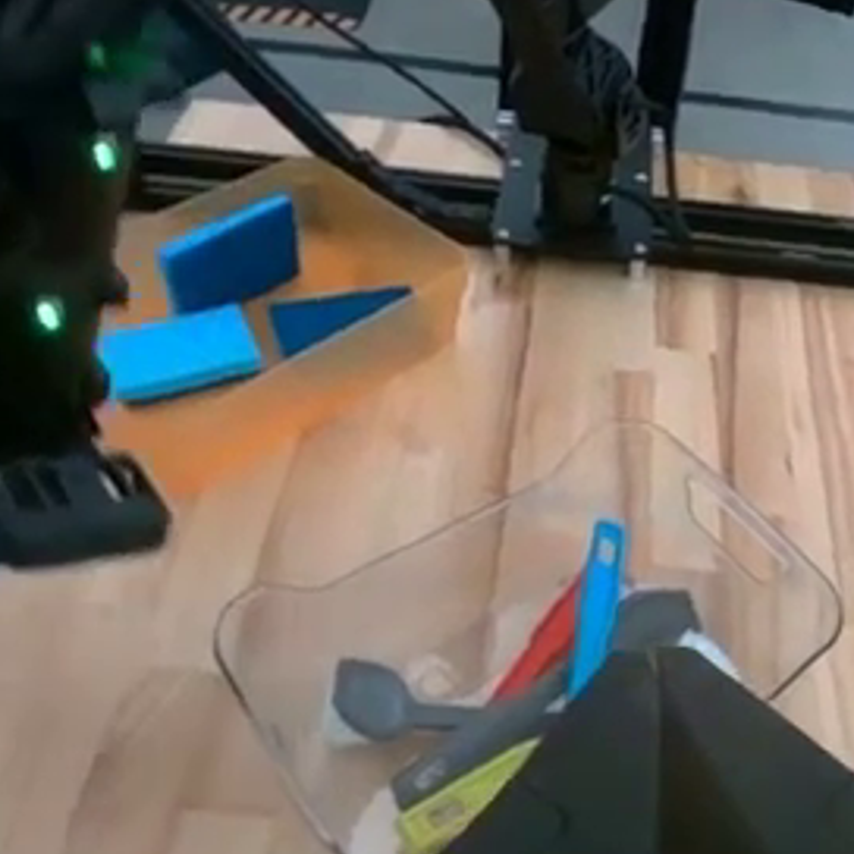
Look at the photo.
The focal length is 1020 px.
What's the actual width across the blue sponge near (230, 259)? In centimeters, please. Roughly 5.7 centimeters.
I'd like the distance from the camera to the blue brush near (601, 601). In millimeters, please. It's 542 millimeters away.
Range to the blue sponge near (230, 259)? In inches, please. That's 27.9 inches.
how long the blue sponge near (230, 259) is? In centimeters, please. I'd put the blue sponge near (230, 259) at 9.9 centimeters.
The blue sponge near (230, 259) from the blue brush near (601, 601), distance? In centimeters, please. It's about 37.5 centimeters.
